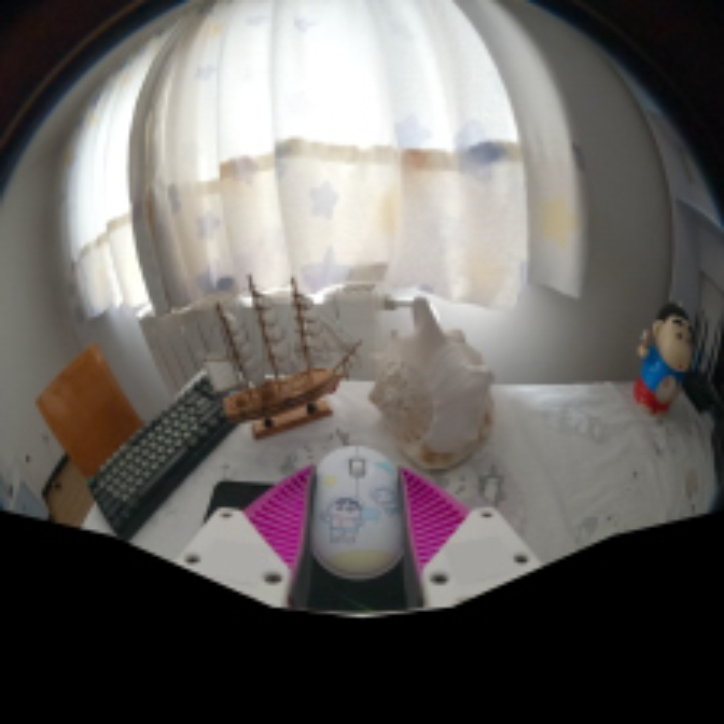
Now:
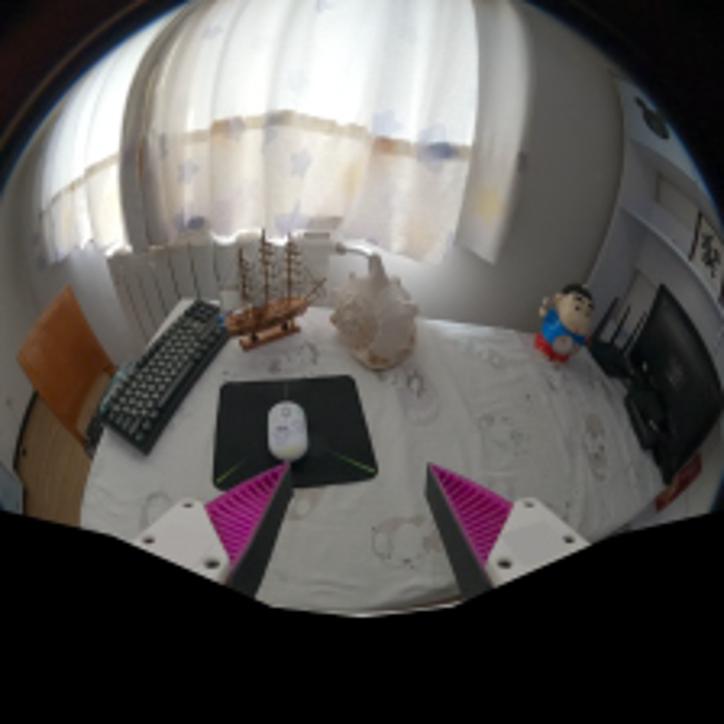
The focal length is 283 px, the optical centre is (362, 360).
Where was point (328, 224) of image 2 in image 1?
[371, 274]
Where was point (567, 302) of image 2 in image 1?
[667, 330]
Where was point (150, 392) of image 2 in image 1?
[135, 476]
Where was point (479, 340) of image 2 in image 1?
[575, 406]
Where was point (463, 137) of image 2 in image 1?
[505, 131]
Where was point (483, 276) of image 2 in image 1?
[567, 317]
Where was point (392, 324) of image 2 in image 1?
[455, 403]
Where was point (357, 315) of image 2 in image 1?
[401, 392]
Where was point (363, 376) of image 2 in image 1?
hidden
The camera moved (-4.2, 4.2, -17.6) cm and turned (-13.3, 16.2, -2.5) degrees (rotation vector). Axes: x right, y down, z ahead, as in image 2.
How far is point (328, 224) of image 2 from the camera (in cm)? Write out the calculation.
Match in image 1: (371, 274)
Lens distortion: too large to triangulate
Estimated depth: about 73.9 cm
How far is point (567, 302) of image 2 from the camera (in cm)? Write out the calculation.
Match in image 1: (667, 330)
Lens distortion: too large to triangulate
Estimated depth: about 55.7 cm
